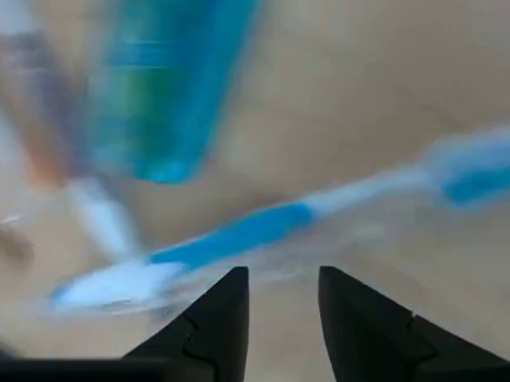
Prompt: If an object at the centre and the tube located at (167, 96) were listed from left to right, would the tube located at (167, 96) be listed before or after the centre object?
Response: Before

Prompt: After the wrist spins the camera half a turn around its viewing axis, where would the tube located at (167, 96) be relative to the blue toothbrush located at (271, 225): right or left?
Response: Right

